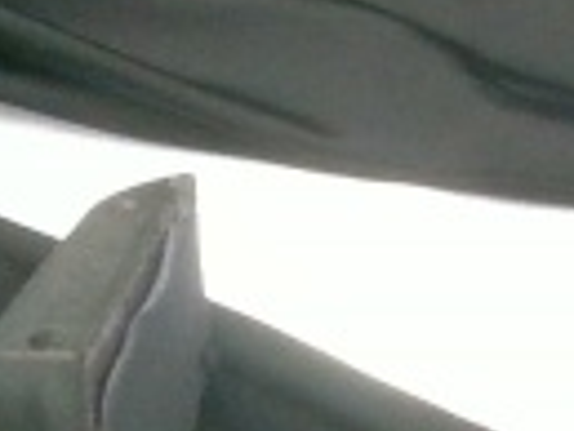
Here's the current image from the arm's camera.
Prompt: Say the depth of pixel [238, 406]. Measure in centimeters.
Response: 10.8 centimeters.

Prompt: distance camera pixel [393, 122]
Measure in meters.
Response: 0.153 meters.

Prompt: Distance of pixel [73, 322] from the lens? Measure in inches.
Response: 2.9 inches.

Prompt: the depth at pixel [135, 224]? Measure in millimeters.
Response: 90 millimeters.

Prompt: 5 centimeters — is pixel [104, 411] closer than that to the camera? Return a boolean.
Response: False

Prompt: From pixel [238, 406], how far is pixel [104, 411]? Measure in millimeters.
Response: 39 millimeters.

